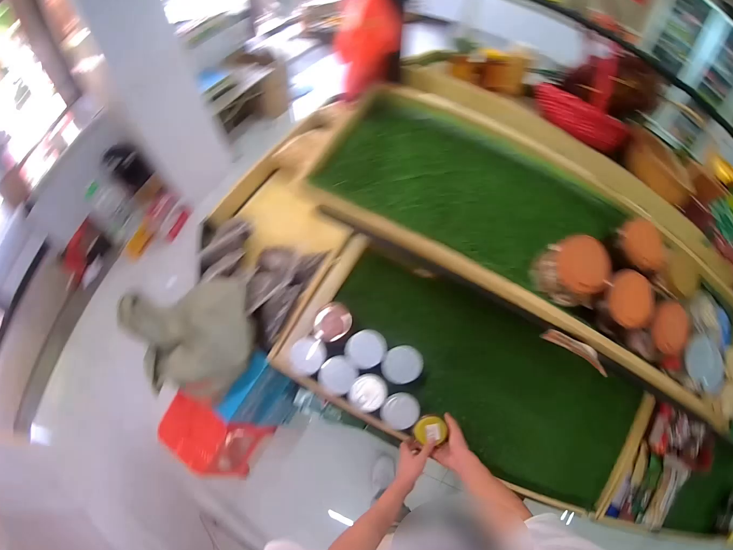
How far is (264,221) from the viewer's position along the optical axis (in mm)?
1194

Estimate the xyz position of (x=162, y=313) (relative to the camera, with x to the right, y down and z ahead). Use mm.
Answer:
(-612, 109, 851)

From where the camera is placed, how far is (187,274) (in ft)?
5.826

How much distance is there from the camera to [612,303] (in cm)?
42.7

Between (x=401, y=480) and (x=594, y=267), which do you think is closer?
(x=594, y=267)

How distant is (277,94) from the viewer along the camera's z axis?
2141 mm

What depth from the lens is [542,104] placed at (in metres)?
0.634

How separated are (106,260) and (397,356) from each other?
187.2 centimetres

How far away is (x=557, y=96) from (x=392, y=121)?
1.297ft

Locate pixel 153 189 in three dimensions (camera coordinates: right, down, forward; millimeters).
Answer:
(-1234, -505, 1575)

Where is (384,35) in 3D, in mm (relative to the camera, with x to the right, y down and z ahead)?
(32, -495, 548)

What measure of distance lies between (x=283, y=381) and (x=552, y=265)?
850 millimetres

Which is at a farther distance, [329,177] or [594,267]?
[329,177]

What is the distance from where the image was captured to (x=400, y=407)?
0.722 m

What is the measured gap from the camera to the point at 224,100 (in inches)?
66.94

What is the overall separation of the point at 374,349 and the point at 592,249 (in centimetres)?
55.6

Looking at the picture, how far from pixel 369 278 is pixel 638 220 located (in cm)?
86.6

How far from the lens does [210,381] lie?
84.1 centimetres

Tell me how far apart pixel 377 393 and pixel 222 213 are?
87.7 cm

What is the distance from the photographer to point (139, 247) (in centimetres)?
162.7
